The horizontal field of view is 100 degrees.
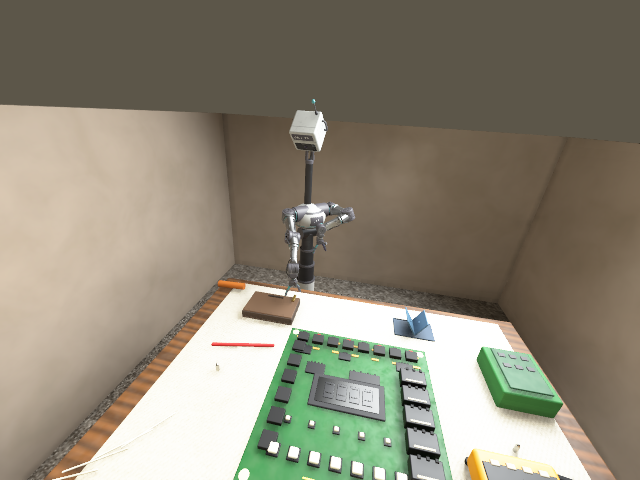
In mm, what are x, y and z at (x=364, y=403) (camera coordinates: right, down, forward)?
(185, 679, 1108)

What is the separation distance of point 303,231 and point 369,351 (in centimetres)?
96.6

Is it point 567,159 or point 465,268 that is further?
point 465,268

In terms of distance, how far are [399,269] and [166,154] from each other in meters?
2.587

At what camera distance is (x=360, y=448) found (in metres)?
0.972

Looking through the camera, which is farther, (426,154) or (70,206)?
(426,154)

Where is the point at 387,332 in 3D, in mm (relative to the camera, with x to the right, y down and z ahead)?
(385, 527, 1523)

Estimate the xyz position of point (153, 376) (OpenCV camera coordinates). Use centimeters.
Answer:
(-74.4, 61.0, 119.4)

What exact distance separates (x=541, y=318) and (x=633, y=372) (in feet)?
2.660

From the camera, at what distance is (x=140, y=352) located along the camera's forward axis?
6.869 feet

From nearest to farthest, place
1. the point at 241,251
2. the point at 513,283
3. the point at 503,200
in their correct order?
the point at 503,200 → the point at 513,283 → the point at 241,251

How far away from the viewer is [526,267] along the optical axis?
2.655 m

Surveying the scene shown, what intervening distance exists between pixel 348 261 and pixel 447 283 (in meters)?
1.169

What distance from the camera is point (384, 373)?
1265 millimetres

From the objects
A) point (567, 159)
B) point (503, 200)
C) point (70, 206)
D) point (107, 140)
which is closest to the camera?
point (70, 206)

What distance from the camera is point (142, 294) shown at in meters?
2.037

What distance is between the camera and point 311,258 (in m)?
2.121

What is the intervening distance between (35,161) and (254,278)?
7.274 feet

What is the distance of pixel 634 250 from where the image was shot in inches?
64.78

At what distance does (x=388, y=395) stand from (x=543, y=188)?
2547mm

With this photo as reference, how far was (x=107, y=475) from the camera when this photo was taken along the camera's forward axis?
0.865 metres

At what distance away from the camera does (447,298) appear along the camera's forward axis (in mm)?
3112
